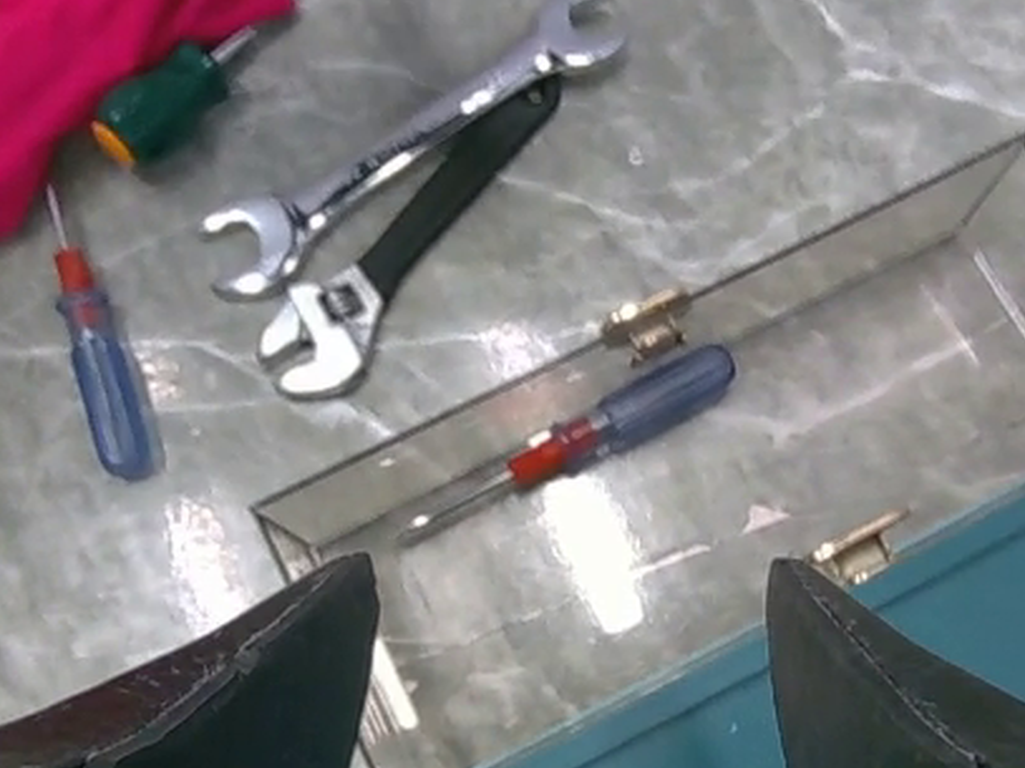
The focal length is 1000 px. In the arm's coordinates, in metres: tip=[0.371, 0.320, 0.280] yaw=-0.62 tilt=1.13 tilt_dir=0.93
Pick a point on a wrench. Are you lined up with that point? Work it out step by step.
Wrench: pixel (562, 46)
Spot straight below the gripper: (570, 669)
Error right in the image ≈ -0.007 m
Error up in the image ≈ 0.283 m
Image right, in the arm's axes = (cos(yaw), sin(yaw)) = (cos(-0.62), sin(-0.62)) = (0.814, -0.581)
Image up, in the arm's axes = (-sin(yaw), cos(yaw)) = (0.581, 0.814)
Move = error right × image right + error up × image up = -0.007 × (0.814, -0.581) + 0.283 × (0.581, 0.814) = (0.159, 0.234) m
New position = tip + move = (0.371, 0.320) + (0.159, 0.234) = (0.530, 0.554) m
Length of the move = √(0.159² + 0.234²) = 0.283 m
Lined up (within 0.02 m)? 0.283 ≥ 0.02, so no
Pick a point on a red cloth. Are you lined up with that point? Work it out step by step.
Red cloth: pixel (3, 8)
Spot straight below the gripper: (570, 669)
Error right in the image ≈ -0.250 m
Error up in the image ≈ 0.278 m
Image right, in the arm's axes = (cos(yaw), sin(yaw)) = (cos(-0.62), sin(-0.62)) = (0.814, -0.581)
Image up, in the arm's axes = (-sin(yaw), cos(yaw)) = (0.581, 0.814)
Move = error right × image right + error up × image up = -0.250 × (0.814, -0.581) + 0.278 × (0.581, 0.814) = (-0.042, 0.372) m
New position = tip + move = (0.371, 0.320) + (-0.042, 0.372) = (0.329, 0.692) m
Length of the move = √((-0.042)² + 0.372²) = 0.374 m
Lined up (within 0.02 m)? 0.374 ≥ 0.02, so no
